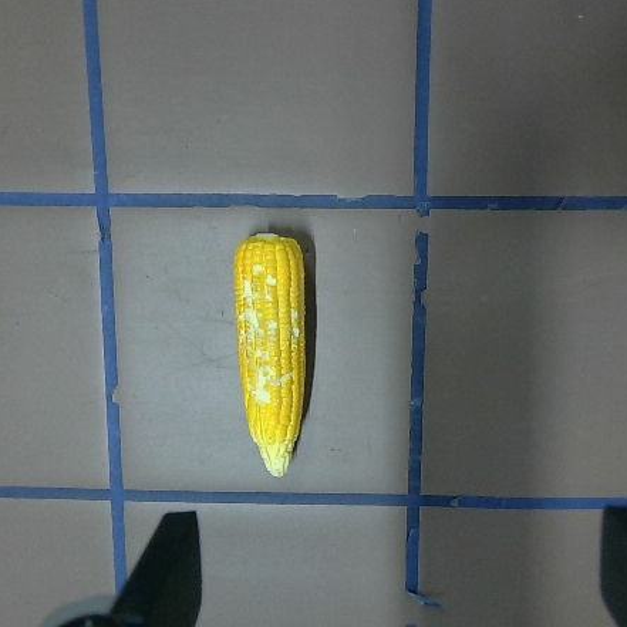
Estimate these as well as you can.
- The corn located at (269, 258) — how much sideways and how much up or down to line up?
(A) right: 65 mm, then down: 46 mm
(B) left: 65 mm, then up: 46 mm
(C) left: 65 mm, then down: 46 mm
(D) right: 65 mm, then up: 46 mm
- (B) left: 65 mm, then up: 46 mm
- How much reach is still needed along the approach axis to get level with the corn?
(A) 507 mm
(B) 823 mm
(C) 312 mm
(D) 192 mm
- (C) 312 mm
